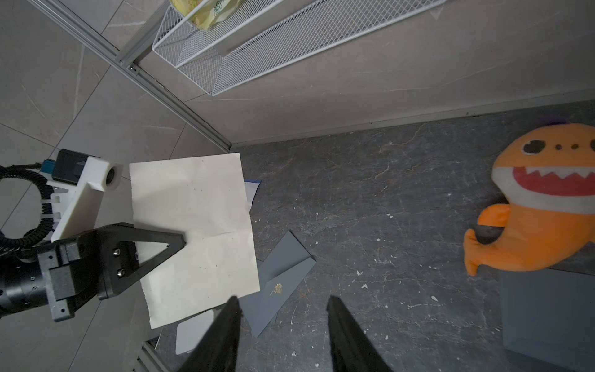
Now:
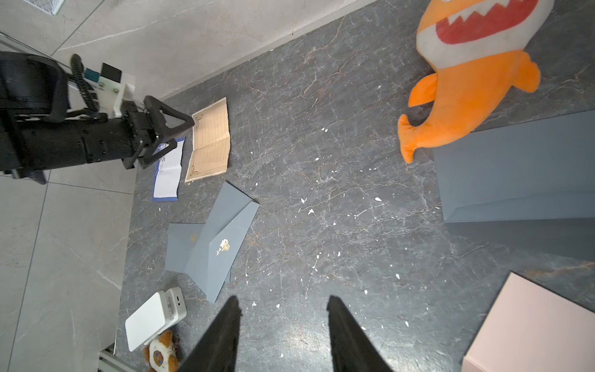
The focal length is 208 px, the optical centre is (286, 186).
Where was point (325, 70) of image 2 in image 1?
[398, 164]
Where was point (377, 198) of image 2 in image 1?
[434, 297]
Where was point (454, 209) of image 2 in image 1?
[516, 337]
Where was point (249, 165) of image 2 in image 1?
[312, 223]
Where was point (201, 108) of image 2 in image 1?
[279, 161]
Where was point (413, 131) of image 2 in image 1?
[479, 249]
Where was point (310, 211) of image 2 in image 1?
[364, 286]
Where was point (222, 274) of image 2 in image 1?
[269, 313]
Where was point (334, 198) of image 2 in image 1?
[390, 282]
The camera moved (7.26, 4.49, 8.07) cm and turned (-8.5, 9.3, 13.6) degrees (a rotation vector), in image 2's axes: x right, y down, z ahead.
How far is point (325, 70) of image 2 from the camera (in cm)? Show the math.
In image 1: (398, 164)
Lens distortion: small, but non-square pixels can throw off triangulation
Estimated depth ≈ 40.6 cm
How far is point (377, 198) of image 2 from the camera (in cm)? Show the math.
In image 1: (434, 297)
Lens distortion: small, but non-square pixels can throw off triangulation
Estimated depth ≈ 32.6 cm
